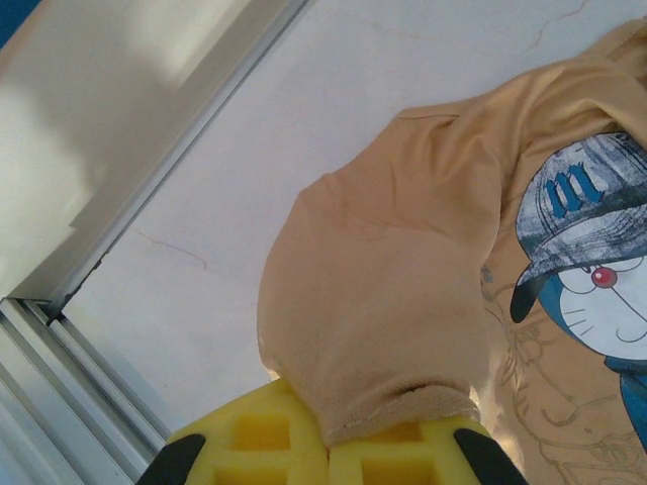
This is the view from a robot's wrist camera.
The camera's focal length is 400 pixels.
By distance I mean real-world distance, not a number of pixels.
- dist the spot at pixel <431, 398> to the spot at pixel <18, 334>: 40.8 cm.
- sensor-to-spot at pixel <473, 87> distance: 31.4 cm.
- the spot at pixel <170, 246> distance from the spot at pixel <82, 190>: 10.0 cm.
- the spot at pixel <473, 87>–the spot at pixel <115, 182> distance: 32.7 cm.
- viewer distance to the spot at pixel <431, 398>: 7.1 cm.
